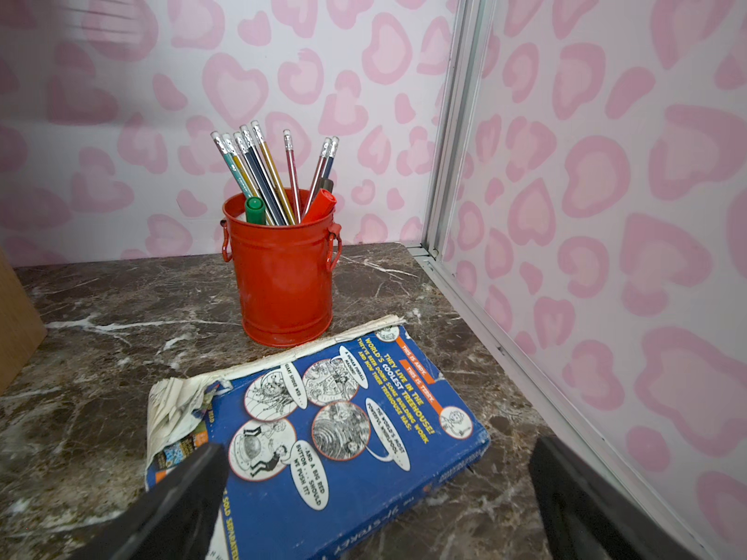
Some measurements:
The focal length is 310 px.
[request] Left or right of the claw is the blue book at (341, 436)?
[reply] Left
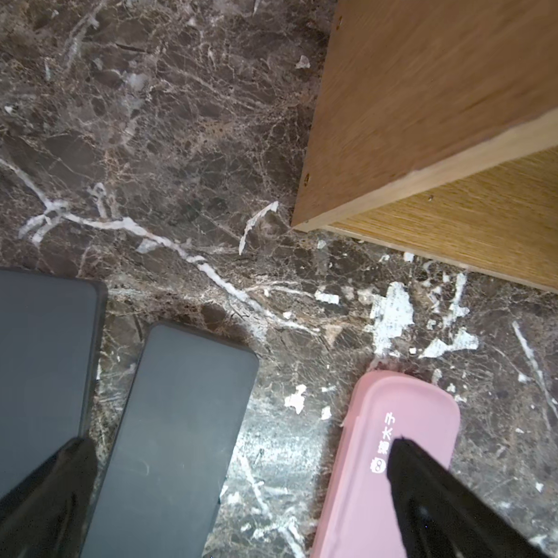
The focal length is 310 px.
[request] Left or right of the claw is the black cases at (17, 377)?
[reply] Left
